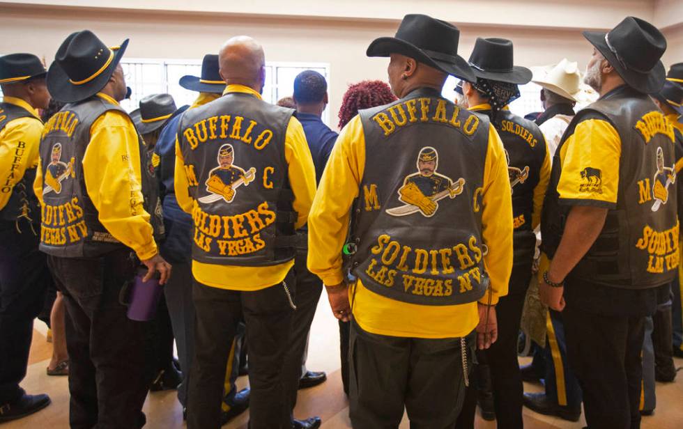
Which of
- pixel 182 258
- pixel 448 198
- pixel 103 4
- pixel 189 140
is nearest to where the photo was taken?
pixel 448 198

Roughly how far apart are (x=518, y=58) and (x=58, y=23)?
6.50 meters

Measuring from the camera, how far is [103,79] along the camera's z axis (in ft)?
6.28

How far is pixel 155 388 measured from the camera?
2730 millimetres

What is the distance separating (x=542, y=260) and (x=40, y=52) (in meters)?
6.64

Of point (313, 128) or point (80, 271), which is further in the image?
point (313, 128)

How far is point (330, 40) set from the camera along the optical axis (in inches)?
261

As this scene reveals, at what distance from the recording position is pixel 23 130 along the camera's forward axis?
2.34 meters

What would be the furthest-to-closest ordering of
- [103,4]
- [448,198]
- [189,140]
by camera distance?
[103,4], [189,140], [448,198]

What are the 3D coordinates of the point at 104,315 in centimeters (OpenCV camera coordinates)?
(-98, 42, 191)

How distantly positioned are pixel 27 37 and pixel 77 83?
5302 millimetres

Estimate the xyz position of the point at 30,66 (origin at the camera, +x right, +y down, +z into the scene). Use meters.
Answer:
(-1.63, -0.78, 2.41)

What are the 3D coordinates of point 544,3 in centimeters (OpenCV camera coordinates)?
(292, -304, 662)

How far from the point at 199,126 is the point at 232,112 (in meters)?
0.14

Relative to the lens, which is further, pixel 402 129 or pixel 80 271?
pixel 80 271

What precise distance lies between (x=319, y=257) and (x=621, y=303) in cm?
115

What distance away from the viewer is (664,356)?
2842mm

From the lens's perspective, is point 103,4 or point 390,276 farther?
point 103,4

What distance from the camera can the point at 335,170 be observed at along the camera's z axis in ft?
4.63

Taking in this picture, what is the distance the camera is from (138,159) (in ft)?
6.18

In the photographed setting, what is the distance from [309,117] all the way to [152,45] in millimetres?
4971

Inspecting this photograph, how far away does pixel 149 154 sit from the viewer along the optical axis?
2.46 m

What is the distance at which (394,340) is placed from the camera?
141cm
